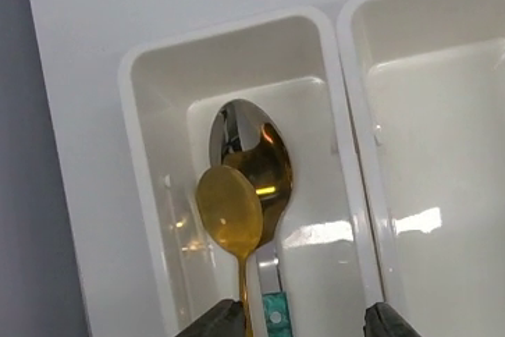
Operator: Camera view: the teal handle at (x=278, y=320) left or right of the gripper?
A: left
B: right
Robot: A
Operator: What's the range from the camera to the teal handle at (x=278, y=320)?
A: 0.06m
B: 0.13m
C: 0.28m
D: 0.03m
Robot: C
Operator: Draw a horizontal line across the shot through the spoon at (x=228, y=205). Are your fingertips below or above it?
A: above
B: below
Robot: B
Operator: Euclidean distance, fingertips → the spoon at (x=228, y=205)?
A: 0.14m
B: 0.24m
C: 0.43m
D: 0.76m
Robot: A
